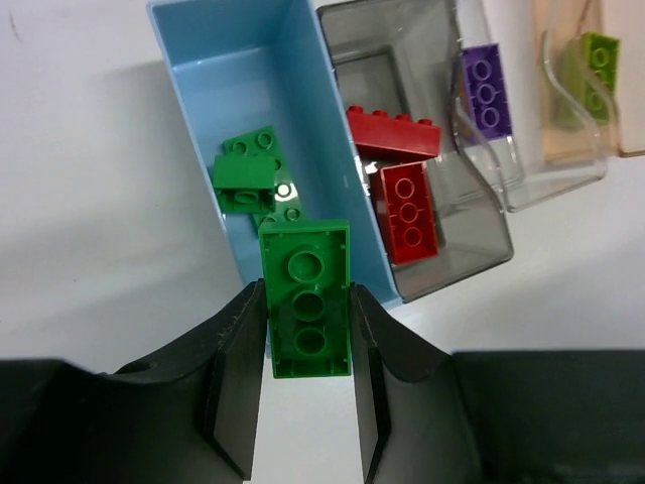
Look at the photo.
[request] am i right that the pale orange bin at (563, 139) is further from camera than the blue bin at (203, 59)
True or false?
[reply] true
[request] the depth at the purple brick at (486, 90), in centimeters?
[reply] about 27.0 centimeters
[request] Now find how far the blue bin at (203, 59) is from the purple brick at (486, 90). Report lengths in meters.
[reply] about 0.188 meters
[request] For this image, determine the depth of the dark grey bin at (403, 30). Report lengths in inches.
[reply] about 10.0 inches
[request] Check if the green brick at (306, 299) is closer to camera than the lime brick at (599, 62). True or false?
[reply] true
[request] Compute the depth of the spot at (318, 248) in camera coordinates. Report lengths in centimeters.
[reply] about 14.2 centimeters
